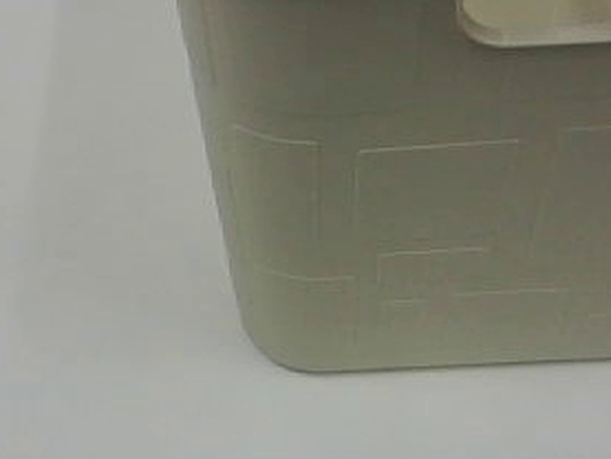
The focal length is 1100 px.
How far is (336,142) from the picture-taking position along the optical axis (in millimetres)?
315

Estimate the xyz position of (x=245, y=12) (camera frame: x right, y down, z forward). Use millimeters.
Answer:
(-15, -55, 284)

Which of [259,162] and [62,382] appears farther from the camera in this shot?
[62,382]

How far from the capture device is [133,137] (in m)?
0.51

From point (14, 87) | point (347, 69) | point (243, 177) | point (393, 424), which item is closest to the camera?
point (347, 69)

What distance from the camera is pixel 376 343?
0.40 m

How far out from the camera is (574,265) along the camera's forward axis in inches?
14.40

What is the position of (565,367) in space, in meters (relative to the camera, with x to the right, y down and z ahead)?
(0.097, 0.052, 0.419)

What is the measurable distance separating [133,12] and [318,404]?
10.03 inches

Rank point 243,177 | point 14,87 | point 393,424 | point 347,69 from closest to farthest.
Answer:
point 347,69
point 243,177
point 393,424
point 14,87

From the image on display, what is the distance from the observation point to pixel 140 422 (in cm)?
40.3

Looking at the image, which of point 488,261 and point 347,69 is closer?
point 347,69

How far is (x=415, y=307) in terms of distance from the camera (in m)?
0.38

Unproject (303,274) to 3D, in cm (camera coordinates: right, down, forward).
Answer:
(-0.1, 1.5, 36.4)

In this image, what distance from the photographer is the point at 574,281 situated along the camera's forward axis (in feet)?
1.23

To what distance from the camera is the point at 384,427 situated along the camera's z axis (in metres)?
0.40

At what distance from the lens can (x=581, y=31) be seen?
0.964ft

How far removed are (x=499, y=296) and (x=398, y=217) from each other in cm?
5.8

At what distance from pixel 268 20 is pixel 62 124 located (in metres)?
0.25

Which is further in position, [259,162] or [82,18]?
[82,18]

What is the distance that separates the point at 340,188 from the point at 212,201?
15.8 cm

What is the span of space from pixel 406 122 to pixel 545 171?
4.8 centimetres

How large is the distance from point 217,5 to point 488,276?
137 mm
